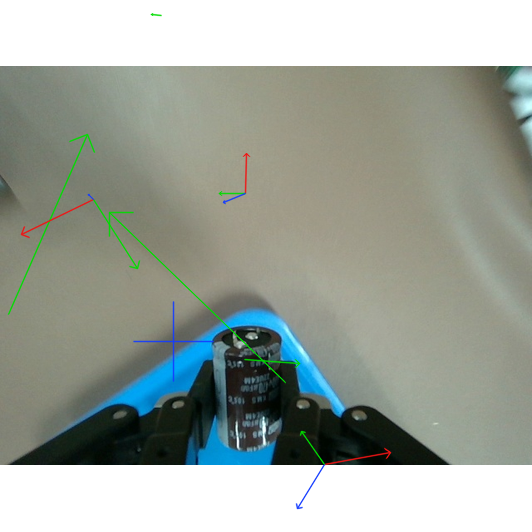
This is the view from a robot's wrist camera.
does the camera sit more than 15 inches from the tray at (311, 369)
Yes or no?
No
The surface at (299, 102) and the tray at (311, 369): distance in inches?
Approximately 9.5 inches.
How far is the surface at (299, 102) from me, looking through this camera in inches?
Approximately 11.3 inches.
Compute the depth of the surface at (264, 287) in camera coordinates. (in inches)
The depth is 12.2 inches.
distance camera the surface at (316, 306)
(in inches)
The surface at (316, 306) sits about 12.5 inches away.
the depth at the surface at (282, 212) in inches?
Estimated at 11.8 inches.
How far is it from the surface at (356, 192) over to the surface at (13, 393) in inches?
Around 14.6 inches.
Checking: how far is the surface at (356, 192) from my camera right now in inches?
12.0 inches from the camera.
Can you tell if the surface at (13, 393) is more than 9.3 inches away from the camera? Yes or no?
Yes
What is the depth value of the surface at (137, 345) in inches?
About 11.9 inches.
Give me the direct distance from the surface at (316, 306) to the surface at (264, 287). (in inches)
It's about 2.1 inches.
